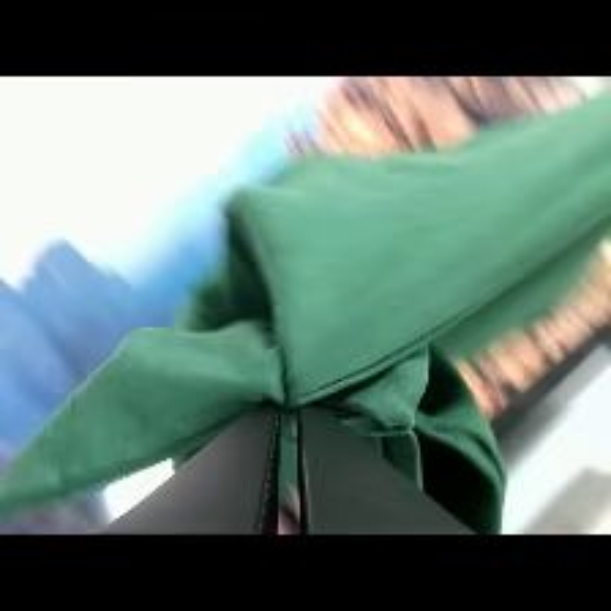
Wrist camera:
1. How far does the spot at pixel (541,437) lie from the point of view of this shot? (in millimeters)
736
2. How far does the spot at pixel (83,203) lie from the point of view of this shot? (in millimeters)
743
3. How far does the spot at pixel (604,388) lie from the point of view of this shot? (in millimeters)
790
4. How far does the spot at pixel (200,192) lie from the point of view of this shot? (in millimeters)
774
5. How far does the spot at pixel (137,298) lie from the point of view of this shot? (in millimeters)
701
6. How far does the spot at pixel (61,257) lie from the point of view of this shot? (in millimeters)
702
